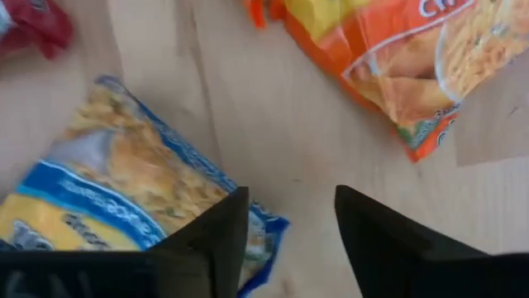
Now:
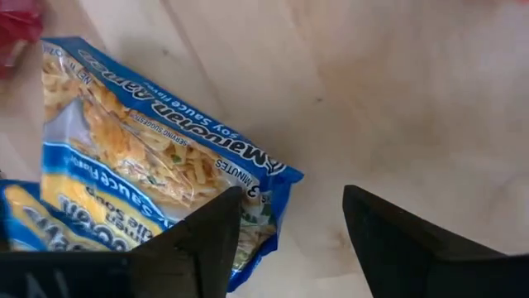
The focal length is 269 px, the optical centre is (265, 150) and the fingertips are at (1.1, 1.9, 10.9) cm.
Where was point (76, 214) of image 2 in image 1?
[31, 246]
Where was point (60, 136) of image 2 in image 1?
[64, 158]
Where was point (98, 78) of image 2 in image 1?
[149, 119]
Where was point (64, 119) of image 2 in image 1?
[79, 143]
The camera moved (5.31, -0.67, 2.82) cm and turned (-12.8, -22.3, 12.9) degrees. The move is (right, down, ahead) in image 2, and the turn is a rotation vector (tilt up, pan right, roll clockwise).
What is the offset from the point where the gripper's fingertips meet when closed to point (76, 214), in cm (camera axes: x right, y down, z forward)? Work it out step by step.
Match in image 1: (31, 246)
Lens distortion: small
Without the rotation = (31, 246) rotated by (12.8, 22.3, -12.9) degrees = (194, 198)
Parallax in x = 194 - 76 = 118 px
Pixels from centre = 194 - 265 = -71 px
Depth = (focal length * move right - pixels from centre * move ahead) / parallax = (269 * 5.31 - (-71) * 2.82) / 118 = (1428.39 - (-200.22)) / 118 = 1628.61 / 118 = 13.8 cm
Right of the camera ≈ -9.9 cm
Down from the camera ≈ 3.3 cm
Offset = (right, down, depth) - fingertips = (-9.9, 3.3, 13.8) - (1.1, 1.9, 10.9) = (-11.0, 1.4, 2.9) cm
Would the fingertips close on that exact spot? no
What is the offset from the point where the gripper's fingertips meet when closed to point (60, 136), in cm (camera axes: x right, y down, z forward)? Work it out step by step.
Match in image 1: (64, 158)
Lens distortion: small
Without the rotation = (64, 158) rotated by (12.8, 22.3, -12.9) degrees = (194, 128)
Parallax in x = 194 - 60 = 134 px
Pixels from centre = 194 - 265 = -71 px
Depth = (focal length * move right - pixels from centre * move ahead) / parallax = (269 * 5.31 - (-71) * 2.82) / 134 = (1428.39 - (-200.22)) / 134 = 1628.61 / 134 = 12.2 cm
Right of the camera = (x - centre x) * depth / focal length = (60 - 265) * 12.2 / 269 = -9.3 cm
Down from the camera = (y - centre y) * depth / focal length = (136 - 150) * 12.2 / 269 = -0.6 cm
Offset = (right, down, depth) - fingertips = (-9.3, -0.6, 12.2) - (1.1, 1.9, 10.9) = (-10.4, -2.5, 1.3) cm
Would the fingertips close on that exact spot? no
